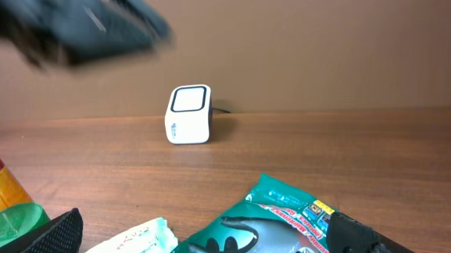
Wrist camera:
### Given the teal wipes packet seen at (265, 237) and the white barcode scanner seen at (188, 115), which one is closer to the end-effector's fingertips?
teal wipes packet

### In terms of the image's left and right, which way does the white barcode scanner seen at (188, 115) go to reach the green-lidded jar seen at (23, 217)?
left

### Using the white barcode scanner seen at (188, 115) as the baseline, is the green-lidded jar seen at (23, 217) closer to the camera or farther from it?
closer

### Should the white barcode scanner seen at (188, 115) go down or up in the frame in order to reach the green-lidded jar seen at (23, 217)?
down

